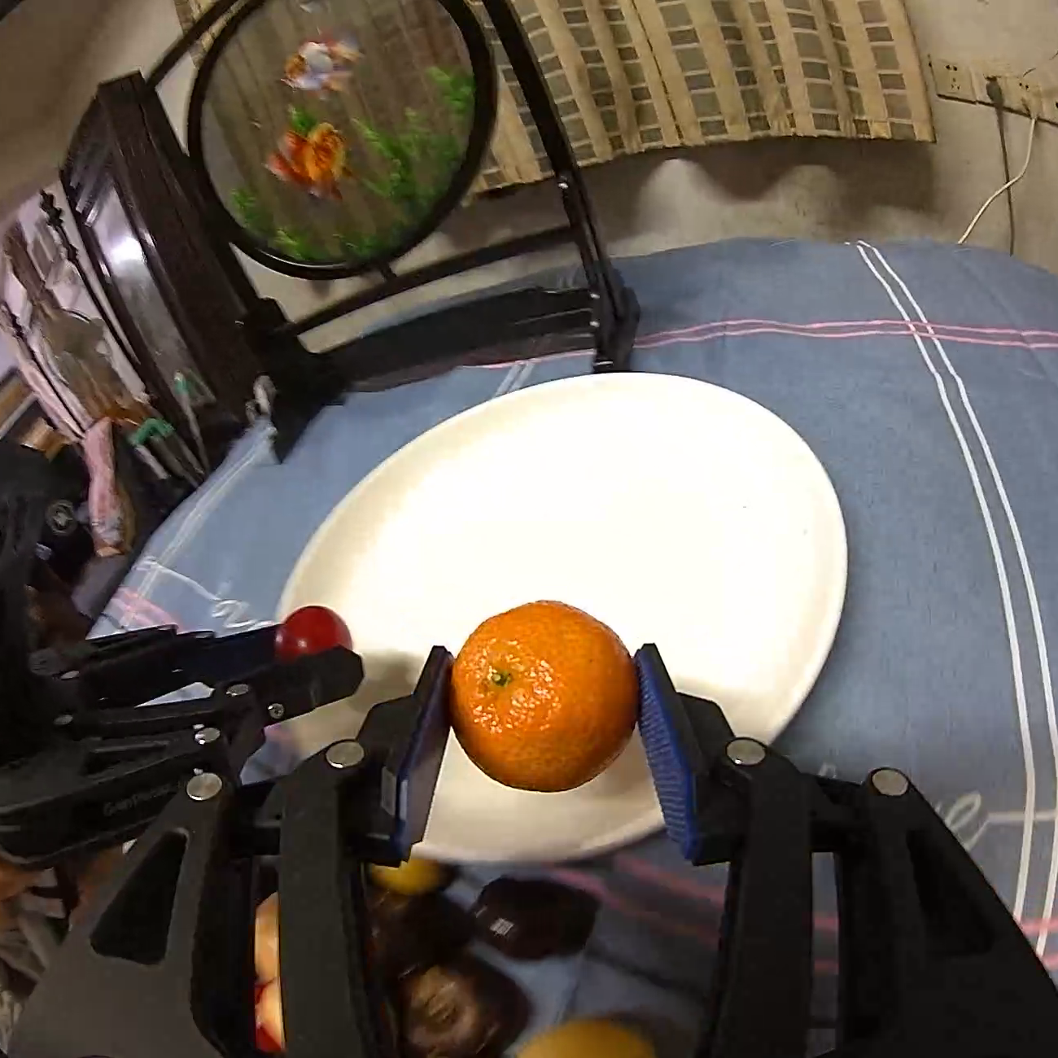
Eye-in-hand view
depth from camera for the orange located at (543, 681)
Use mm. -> 100 millimeters
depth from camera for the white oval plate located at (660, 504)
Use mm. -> 230 millimeters
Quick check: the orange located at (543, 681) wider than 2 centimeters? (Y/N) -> Y
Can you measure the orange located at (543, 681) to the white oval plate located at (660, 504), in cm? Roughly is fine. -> 15 centimeters
